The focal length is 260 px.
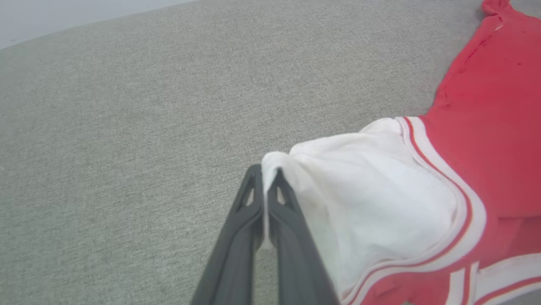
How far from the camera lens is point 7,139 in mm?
226

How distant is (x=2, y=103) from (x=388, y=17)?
0.440 metres

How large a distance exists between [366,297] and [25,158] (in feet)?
0.923

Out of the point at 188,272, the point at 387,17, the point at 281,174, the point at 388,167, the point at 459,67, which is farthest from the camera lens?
the point at 387,17

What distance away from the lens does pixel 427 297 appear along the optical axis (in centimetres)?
14.4

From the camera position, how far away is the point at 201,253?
162 millimetres

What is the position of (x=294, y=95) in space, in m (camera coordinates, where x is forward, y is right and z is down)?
(0.227, 0.021, -0.051)

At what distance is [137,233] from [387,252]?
15.4 cm

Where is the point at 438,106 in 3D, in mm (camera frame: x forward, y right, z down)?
(208, 143, -39)

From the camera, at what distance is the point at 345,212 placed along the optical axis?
0.362 ft

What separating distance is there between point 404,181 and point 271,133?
4.60 inches

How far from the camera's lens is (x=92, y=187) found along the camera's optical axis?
0.190 meters

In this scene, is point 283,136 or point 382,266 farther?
point 283,136

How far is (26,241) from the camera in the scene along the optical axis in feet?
0.562

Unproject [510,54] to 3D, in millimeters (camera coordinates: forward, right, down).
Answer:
(241, 246, -100)

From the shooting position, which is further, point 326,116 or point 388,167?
point 326,116

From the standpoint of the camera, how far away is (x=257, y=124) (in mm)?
212

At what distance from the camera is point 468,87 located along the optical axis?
0.719 ft

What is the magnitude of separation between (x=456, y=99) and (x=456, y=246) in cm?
15.8

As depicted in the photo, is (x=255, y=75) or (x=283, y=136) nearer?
(x=283, y=136)

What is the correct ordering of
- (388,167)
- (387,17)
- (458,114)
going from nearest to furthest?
(388,167) < (458,114) < (387,17)

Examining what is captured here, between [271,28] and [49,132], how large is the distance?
0.246m

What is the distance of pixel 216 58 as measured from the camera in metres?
0.267
